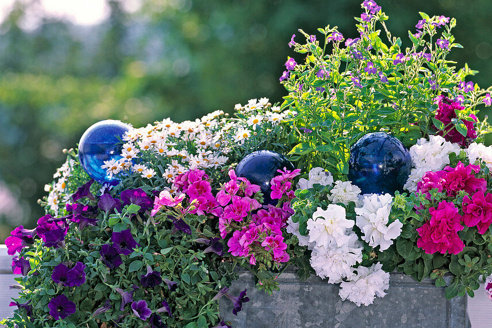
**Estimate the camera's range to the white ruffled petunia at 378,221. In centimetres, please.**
It's 116.5 cm away.

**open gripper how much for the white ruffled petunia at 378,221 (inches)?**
Around 3.3 in, I'd say.

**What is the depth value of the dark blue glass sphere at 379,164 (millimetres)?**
1234 mm from the camera.

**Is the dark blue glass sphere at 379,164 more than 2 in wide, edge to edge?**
Yes

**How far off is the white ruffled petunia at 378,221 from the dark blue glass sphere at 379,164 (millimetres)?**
My estimate is 110 mm.

